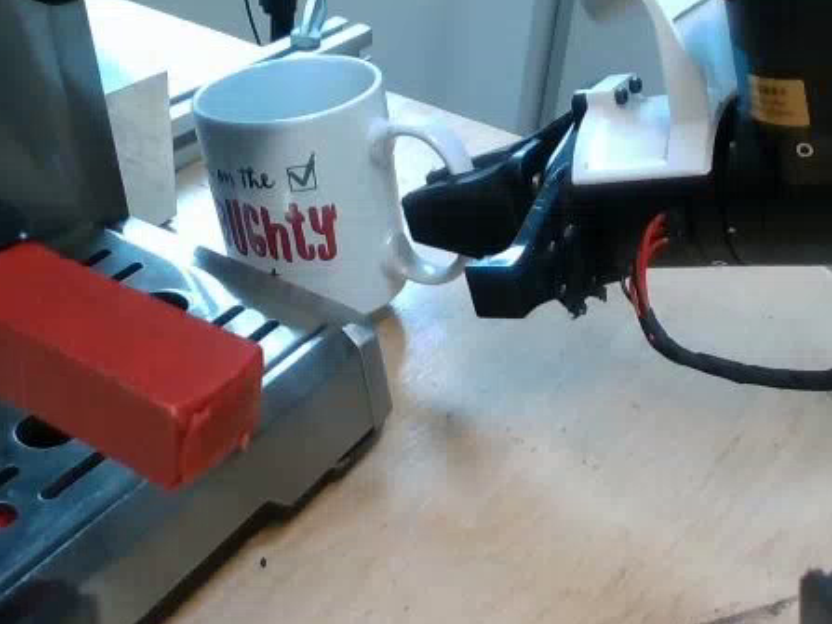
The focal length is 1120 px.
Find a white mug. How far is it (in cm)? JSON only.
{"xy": [298, 135], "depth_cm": 42.7}
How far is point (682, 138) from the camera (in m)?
0.358
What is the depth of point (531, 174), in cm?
42.1
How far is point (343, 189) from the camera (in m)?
0.447
